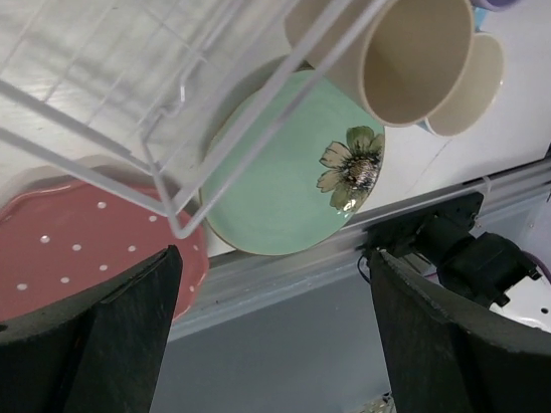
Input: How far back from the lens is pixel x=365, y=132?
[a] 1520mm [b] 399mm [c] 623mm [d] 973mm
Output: [b]
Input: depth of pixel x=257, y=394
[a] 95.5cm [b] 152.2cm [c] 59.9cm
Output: [c]
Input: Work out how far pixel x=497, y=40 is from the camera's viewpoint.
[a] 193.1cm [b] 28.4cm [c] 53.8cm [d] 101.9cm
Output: [b]
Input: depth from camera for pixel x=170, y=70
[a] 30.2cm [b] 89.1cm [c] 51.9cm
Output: [a]
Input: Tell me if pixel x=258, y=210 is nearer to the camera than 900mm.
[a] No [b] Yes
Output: [b]
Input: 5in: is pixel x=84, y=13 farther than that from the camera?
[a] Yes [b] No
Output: [a]
